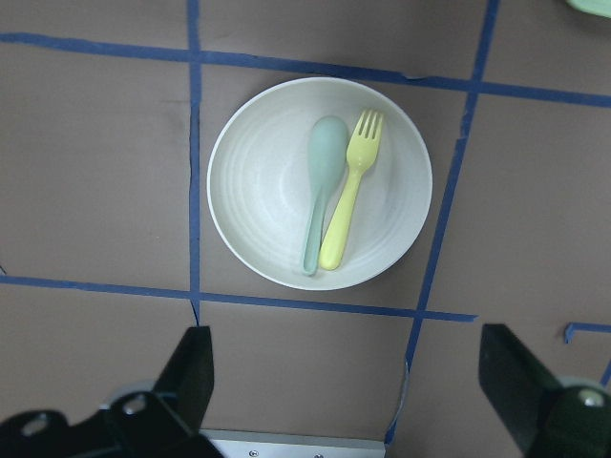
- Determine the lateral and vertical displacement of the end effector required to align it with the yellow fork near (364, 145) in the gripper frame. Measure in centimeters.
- 2.7 cm to the right; 6.1 cm up.
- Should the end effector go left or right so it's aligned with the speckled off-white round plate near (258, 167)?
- Left.
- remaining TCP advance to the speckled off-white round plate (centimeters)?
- ~26.2 cm.
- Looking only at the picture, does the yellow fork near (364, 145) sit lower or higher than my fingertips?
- Higher.
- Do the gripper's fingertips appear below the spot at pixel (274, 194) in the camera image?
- Yes.
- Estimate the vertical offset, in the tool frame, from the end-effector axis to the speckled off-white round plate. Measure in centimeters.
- 4.1 cm up.
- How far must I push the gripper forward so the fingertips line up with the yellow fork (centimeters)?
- ~24.4 cm.
